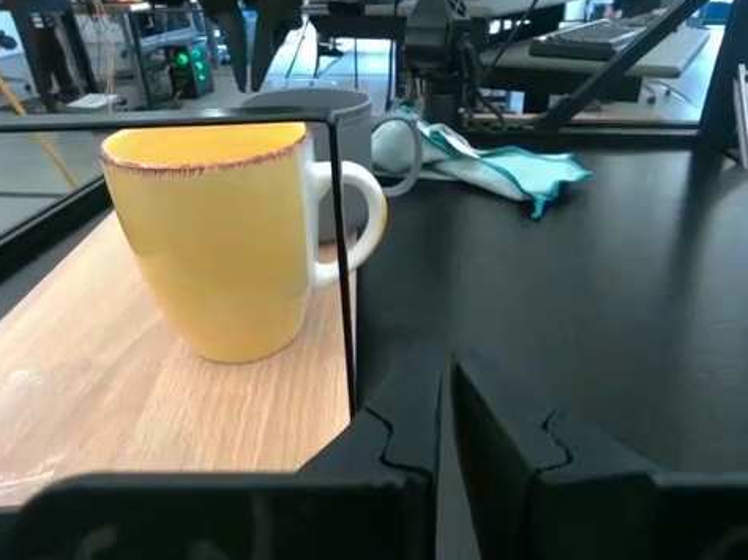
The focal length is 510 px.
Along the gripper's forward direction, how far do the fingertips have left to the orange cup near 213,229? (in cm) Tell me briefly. Roughly 9.6 cm.
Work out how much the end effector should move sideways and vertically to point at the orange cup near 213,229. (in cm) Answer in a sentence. Slide 8.2 cm to the left and 0.7 cm up.
